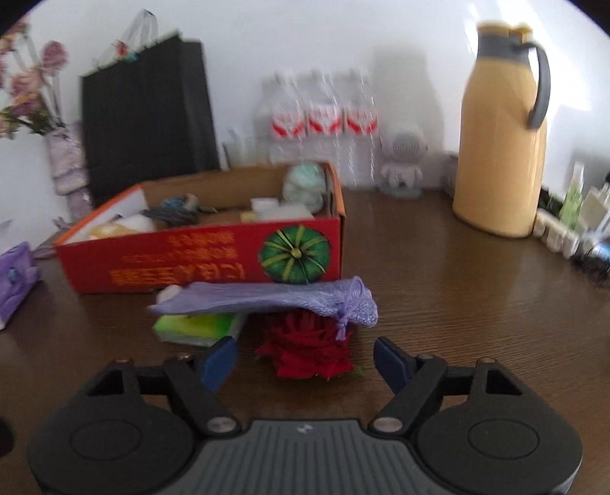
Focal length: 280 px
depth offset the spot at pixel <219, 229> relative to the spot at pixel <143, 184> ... -8 inches.
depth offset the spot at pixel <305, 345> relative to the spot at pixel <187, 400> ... 4 inches.
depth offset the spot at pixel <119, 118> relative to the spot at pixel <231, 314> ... 6 inches.
